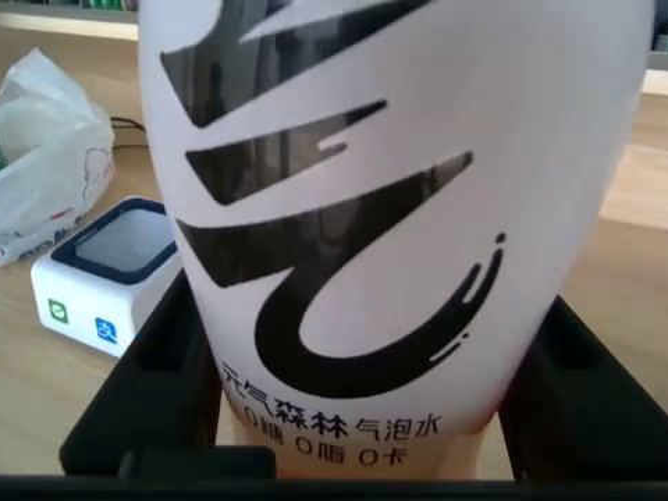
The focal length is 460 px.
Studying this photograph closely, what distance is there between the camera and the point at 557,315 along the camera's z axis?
91mm

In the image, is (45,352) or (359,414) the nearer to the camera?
(359,414)

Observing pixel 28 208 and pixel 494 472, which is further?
pixel 28 208

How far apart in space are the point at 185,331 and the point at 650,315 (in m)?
0.410

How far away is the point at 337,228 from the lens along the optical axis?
57mm

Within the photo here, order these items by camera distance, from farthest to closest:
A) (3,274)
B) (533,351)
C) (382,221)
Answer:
(3,274) > (533,351) > (382,221)

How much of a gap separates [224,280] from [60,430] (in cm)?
25.9

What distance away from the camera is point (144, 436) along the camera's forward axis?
0.214 ft

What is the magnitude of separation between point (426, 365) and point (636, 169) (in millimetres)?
508

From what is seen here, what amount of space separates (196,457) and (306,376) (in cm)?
1.9

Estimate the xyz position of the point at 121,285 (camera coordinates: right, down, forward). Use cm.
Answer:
(-13.3, 2.2, 27.9)

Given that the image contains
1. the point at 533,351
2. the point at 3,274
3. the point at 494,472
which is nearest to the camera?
the point at 533,351

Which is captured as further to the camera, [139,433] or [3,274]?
[3,274]

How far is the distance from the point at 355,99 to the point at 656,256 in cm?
50.6

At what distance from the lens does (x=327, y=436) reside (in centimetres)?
7.6

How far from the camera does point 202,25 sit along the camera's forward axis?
0.051m

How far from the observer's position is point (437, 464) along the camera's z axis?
0.276 ft

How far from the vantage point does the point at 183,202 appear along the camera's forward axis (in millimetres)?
64

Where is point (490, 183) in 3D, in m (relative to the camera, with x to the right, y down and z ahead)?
(0.019, -0.008, 0.055)

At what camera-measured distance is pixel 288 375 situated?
0.071 m

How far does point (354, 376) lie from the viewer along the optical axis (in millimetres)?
68

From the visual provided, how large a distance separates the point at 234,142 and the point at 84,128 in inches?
19.30

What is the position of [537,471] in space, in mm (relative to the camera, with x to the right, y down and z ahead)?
(35, 38, 78)
